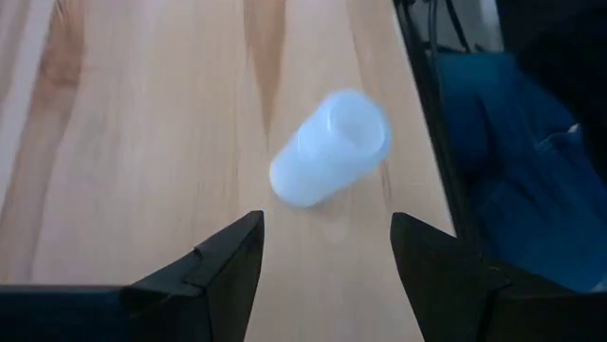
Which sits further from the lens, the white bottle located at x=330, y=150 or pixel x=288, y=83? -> pixel x=288, y=83
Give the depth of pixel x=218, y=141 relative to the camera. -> ~16.0 centimetres
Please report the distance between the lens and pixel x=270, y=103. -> ~18.1 centimetres
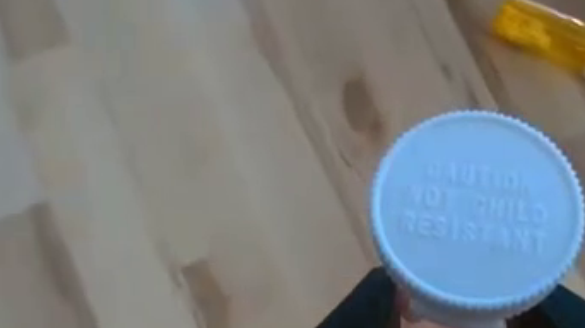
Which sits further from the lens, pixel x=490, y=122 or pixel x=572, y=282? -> pixel x=572, y=282
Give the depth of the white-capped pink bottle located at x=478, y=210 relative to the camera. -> ~6.6 centimetres
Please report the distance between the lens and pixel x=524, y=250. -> ~6.3 centimetres
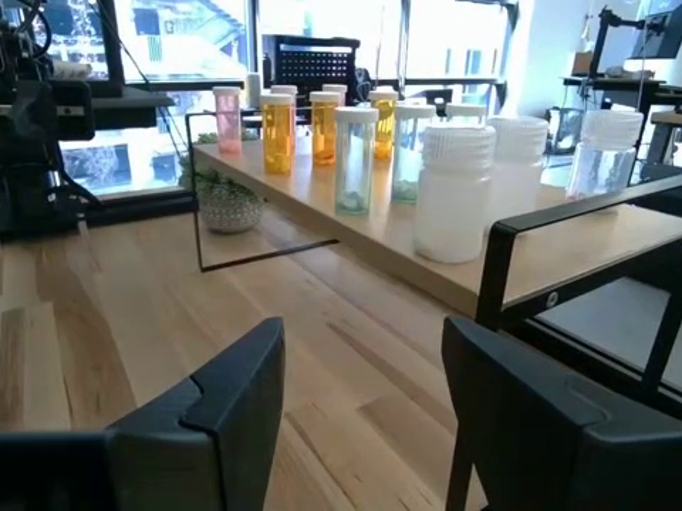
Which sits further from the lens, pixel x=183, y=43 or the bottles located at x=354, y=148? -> pixel x=183, y=43
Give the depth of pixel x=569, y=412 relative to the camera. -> ~6.3 centimetres
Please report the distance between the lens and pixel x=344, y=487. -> ~27.6 centimetres
